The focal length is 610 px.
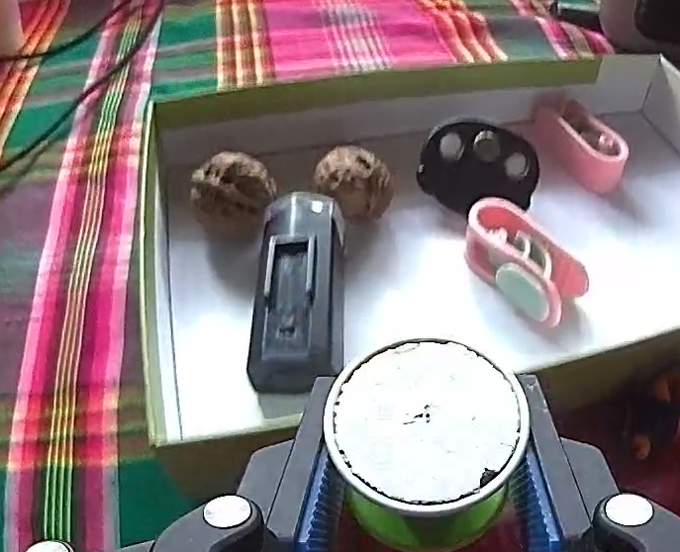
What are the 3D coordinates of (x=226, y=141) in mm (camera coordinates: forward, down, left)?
(246, -55, 48)

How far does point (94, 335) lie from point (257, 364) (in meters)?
0.066

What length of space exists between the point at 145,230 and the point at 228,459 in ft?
0.253

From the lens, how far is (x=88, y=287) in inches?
8.26

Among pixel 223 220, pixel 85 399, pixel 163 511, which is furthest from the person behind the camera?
pixel 223 220

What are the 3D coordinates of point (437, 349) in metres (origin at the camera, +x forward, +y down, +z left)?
(0.105, 0.013, -0.017)

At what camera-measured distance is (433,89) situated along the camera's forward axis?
0.249 m

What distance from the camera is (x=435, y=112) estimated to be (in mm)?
257

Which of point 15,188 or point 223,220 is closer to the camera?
point 223,220

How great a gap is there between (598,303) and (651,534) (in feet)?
0.479

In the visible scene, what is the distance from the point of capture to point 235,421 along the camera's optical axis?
0.175 metres

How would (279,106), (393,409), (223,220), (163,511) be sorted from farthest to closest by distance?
1. (279,106)
2. (223,220)
3. (163,511)
4. (393,409)

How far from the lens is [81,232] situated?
0.753 feet

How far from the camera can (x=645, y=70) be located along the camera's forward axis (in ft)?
0.859

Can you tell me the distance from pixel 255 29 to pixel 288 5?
42 mm

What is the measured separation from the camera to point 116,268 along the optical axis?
0.710 feet

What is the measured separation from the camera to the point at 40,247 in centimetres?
22.4

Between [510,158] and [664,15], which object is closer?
[510,158]

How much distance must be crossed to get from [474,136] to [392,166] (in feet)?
0.124

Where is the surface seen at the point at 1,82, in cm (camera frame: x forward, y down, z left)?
(30.6, -10.7, 20.2)

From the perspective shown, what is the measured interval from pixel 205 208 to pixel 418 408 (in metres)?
0.133

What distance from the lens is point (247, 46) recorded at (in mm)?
320

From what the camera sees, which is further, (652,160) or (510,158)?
(652,160)
